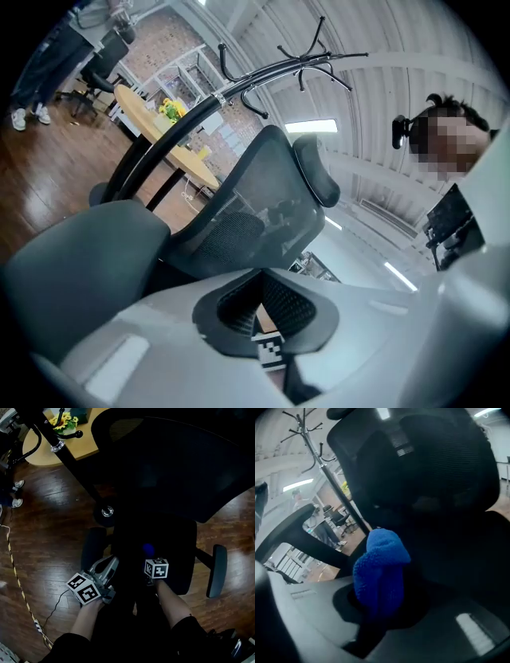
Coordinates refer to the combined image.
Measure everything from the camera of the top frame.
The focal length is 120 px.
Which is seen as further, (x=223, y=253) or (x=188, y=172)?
(x=188, y=172)

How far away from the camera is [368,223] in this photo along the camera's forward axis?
6.656ft

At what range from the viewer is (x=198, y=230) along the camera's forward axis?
0.907 feet

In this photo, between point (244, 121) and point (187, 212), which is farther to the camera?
point (244, 121)

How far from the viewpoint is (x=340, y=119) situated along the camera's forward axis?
1.457 metres

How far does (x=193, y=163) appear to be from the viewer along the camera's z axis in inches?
23.94

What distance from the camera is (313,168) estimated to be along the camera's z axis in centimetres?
44.2

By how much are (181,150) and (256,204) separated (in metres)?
0.577

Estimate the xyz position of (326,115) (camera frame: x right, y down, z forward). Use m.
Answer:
(1.168, -1.548, 1.616)

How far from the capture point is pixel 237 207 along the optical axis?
1.043 feet

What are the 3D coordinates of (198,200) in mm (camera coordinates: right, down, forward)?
(-1110, -104, 2089)

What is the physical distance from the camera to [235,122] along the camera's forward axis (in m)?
2.227

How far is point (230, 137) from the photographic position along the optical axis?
2319mm

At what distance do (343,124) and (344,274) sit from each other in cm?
382.8

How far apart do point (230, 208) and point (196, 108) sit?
286 millimetres

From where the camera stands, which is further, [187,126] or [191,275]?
[191,275]

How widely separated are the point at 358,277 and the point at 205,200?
4.494 meters

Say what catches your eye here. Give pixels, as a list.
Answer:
- armrest (79,255)
- mesh backrest (255,199)
